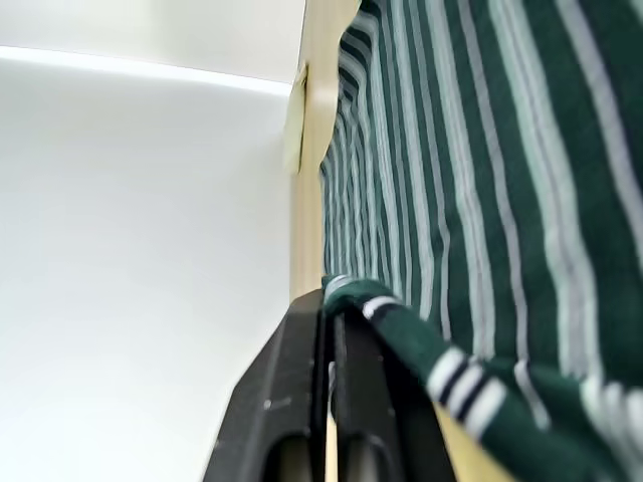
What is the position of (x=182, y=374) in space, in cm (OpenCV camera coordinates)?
(-27.8, 21.8, 58.7)

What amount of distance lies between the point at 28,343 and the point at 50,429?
156 mm

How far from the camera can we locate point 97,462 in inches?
19.96

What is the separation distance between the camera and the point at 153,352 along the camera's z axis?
587 mm

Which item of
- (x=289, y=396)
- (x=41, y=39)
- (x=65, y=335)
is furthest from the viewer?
(x=41, y=39)

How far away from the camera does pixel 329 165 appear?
39.0cm

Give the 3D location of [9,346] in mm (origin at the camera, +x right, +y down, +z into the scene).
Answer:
(-566, 153, 533)

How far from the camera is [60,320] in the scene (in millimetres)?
567

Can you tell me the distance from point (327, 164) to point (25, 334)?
0.62 m

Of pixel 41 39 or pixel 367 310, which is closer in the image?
pixel 367 310

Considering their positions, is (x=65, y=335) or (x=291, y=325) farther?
(x=65, y=335)

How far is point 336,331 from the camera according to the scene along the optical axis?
0.233ft

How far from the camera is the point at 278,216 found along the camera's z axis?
765mm

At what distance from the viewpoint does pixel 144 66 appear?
81.2 cm

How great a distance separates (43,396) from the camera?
1.707 feet

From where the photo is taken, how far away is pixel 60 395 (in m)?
0.53

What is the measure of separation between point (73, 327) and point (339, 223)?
0.56 metres

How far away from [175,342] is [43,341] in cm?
22.1

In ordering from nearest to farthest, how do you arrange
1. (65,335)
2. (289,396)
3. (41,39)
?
(289,396), (65,335), (41,39)

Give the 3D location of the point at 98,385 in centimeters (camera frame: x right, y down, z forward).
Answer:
(-40.9, 22.3, 54.5)

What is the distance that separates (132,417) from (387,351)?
651 mm
